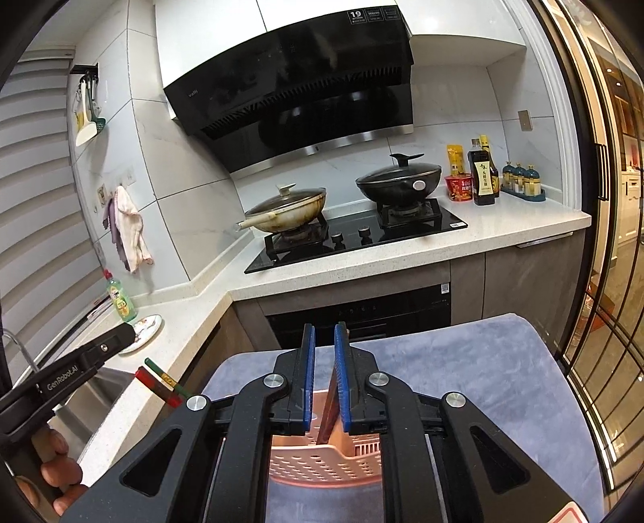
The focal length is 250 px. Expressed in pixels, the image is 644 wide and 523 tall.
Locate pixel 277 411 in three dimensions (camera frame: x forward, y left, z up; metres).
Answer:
(0.068, 0.014, -0.044)

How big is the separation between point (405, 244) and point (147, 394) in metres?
0.757

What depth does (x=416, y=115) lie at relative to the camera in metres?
0.944

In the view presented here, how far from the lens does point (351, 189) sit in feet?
3.742

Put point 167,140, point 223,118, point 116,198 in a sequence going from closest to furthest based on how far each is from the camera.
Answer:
point 116,198 < point 167,140 < point 223,118

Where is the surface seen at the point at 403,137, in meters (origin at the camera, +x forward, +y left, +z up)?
(1.002, -0.373, 0.618)

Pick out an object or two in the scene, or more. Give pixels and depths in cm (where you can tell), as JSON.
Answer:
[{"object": "cloth-covered stand", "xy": [462, 362], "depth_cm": 34.8}, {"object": "dark red chopstick", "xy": [328, 410]}]

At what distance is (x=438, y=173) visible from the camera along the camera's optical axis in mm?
733

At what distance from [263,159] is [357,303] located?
30.76 inches

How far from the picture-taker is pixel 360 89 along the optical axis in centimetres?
78.6

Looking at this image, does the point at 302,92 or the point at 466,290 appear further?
the point at 302,92

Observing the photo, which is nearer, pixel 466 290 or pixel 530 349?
pixel 530 349

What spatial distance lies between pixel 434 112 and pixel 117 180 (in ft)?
4.472

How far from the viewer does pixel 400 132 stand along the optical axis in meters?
0.943

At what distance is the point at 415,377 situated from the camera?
36.0 cm

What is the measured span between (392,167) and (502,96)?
2.602ft

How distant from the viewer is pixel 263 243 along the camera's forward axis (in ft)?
3.713

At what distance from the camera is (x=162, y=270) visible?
762 millimetres
